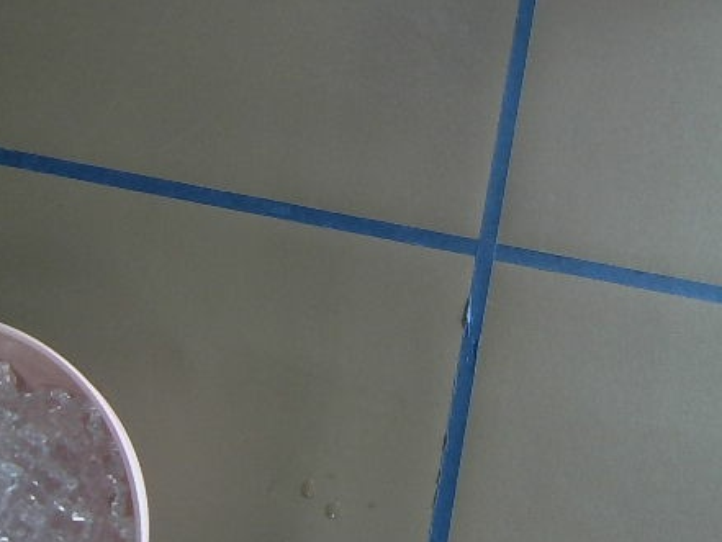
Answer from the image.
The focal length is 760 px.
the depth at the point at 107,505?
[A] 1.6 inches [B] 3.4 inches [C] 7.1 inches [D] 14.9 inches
[D] 14.9 inches
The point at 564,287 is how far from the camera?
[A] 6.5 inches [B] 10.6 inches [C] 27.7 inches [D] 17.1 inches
[D] 17.1 inches
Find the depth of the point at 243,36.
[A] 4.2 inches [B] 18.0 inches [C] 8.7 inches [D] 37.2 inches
[B] 18.0 inches
